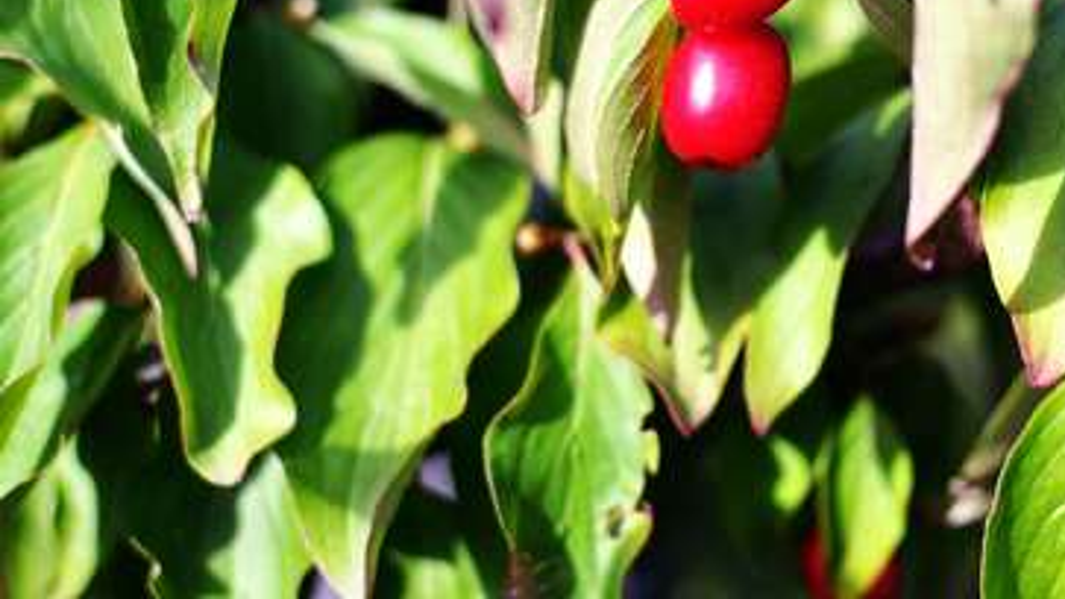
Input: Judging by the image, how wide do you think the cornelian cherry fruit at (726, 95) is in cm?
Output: 1.3 cm
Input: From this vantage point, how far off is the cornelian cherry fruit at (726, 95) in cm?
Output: 28.8 cm
